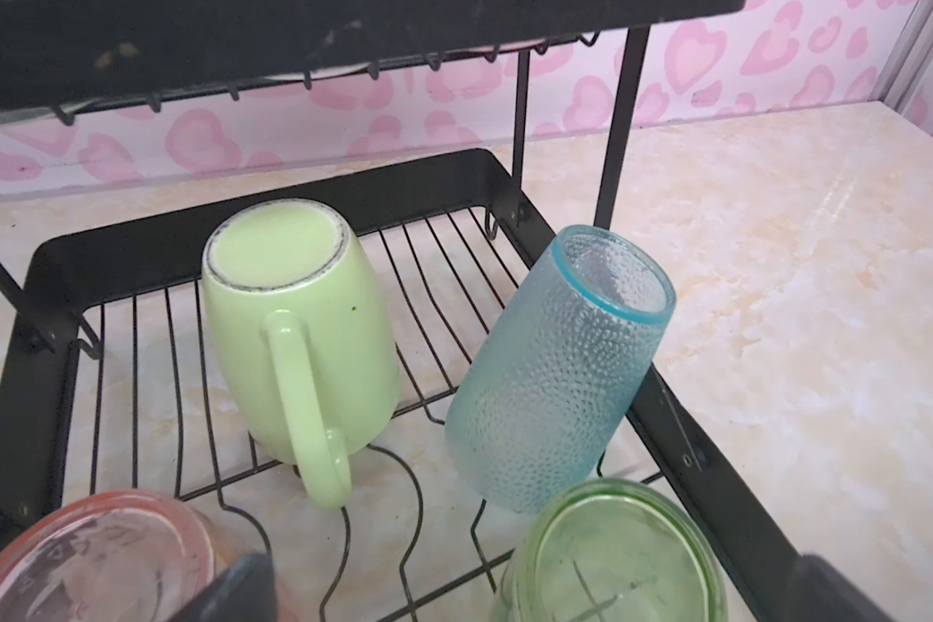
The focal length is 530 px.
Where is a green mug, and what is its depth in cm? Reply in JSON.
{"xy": [303, 342], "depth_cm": 21.2}
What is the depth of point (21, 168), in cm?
45.3
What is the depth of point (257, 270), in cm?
21.4
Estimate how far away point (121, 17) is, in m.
0.09
